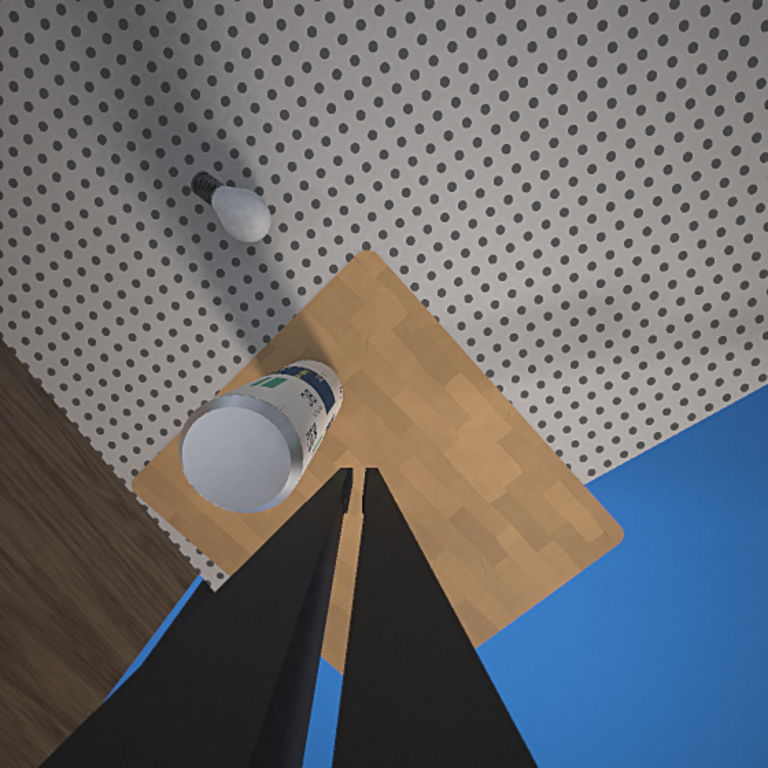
Prompt: How far forward is the point at 240,305, measured from the fingertips along where the gripper points?
Response: About 12.0 centimetres along the axis.

Prompt: the can or the bulb closer to fingers
Response: Go with the can.

Prompt: By how much, and which way, is the point at 686,283 off to the side of the gripper?
Response: For the point at 686,283: 23.8 centimetres to the right.

Prompt: To get the tool pointing straight at the point at 458,172, which way do I go and by how much?
Response: Shift it 6.5 centimetres to the right and 17.6 centimetres up.

Prompt: Am I to the right of the point at 240,305, meaning I should slide left?
Response: Yes.

Prompt: What's the forward offset of the point at 458,172 from the fingertips along the tool axis?
Response: Around 11.5 centimetres forward.

